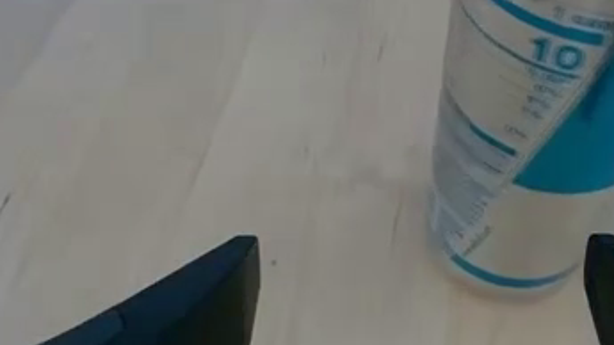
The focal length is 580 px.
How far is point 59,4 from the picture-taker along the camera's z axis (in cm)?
27.9

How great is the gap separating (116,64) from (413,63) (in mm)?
125

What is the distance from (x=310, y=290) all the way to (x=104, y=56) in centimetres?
14.4

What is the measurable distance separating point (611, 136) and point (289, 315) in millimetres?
109

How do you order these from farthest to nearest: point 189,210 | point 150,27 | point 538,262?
point 150,27
point 189,210
point 538,262

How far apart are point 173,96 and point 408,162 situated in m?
0.099

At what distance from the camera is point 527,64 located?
0.330 ft

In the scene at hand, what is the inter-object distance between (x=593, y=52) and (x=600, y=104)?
0.013 meters

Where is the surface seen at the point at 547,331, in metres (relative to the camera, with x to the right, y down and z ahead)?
(0.072, 0.048, 0.167)

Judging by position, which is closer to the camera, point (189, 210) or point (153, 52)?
point (189, 210)

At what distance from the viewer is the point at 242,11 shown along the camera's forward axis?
0.264 m

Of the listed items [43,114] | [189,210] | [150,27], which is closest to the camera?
[189,210]

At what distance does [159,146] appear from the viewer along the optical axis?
22.4 centimetres

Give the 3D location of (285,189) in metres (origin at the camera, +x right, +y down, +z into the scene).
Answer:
(-0.007, 0.006, 0.206)

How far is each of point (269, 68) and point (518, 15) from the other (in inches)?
6.17

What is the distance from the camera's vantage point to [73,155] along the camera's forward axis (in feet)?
0.738

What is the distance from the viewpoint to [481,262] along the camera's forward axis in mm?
158

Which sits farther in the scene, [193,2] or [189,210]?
[193,2]

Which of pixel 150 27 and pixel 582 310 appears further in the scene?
pixel 150 27

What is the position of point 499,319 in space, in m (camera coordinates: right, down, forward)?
(0.058, 0.045, 0.171)

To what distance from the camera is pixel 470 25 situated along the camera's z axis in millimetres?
107

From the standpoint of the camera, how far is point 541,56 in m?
0.097

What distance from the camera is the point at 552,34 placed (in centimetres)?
9.3
